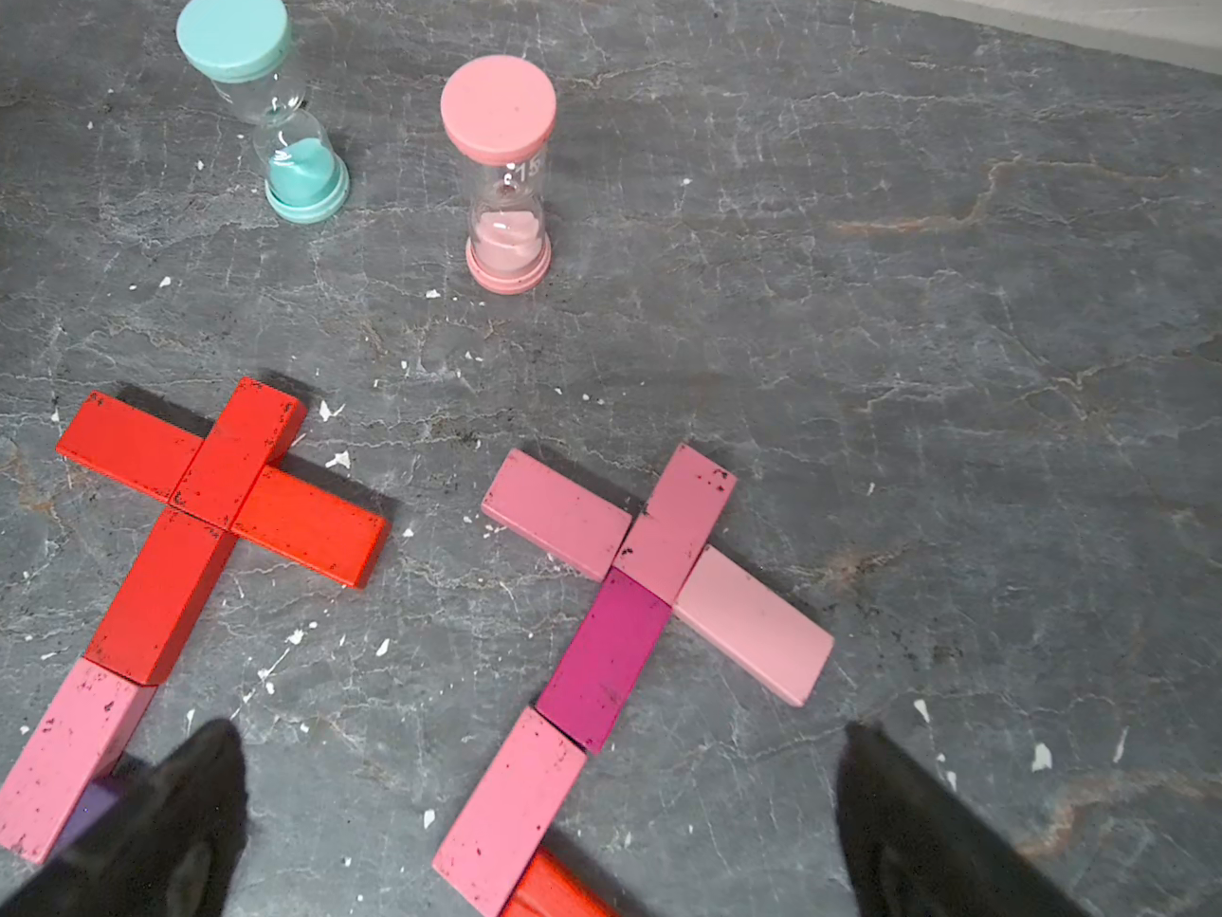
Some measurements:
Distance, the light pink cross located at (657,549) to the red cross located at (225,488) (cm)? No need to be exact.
18 centimeters
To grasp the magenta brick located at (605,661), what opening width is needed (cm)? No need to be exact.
3 centimeters
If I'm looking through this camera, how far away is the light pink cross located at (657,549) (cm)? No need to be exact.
26 centimeters
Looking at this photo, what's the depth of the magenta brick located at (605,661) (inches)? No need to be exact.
10 inches
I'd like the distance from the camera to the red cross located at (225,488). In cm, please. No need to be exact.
27 centimeters
